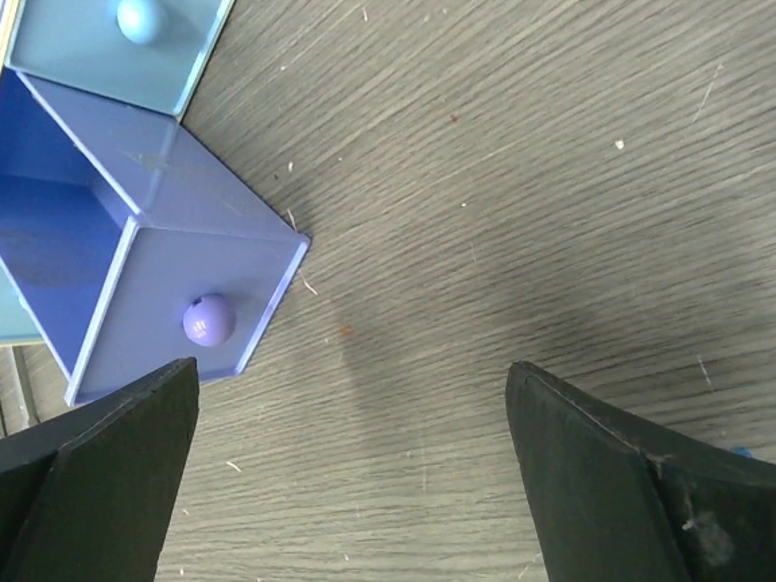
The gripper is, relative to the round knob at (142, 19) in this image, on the right.
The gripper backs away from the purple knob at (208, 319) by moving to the right.
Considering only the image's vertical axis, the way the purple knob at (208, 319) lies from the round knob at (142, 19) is down.
